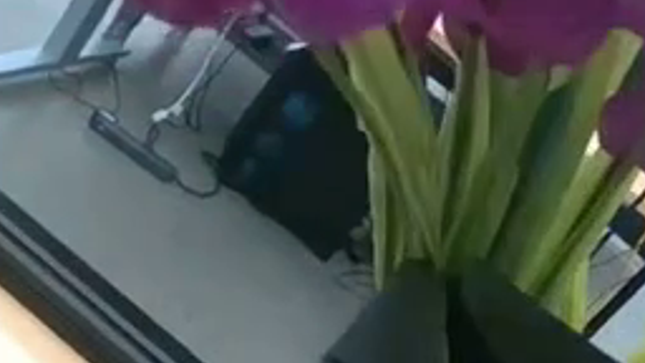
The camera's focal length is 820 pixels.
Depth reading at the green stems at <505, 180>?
0.11 m

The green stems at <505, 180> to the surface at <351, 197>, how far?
2.43 m

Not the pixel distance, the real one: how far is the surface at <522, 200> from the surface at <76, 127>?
2.29 m

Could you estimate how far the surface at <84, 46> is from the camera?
2.48 m

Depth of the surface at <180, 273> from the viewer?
2.06 m

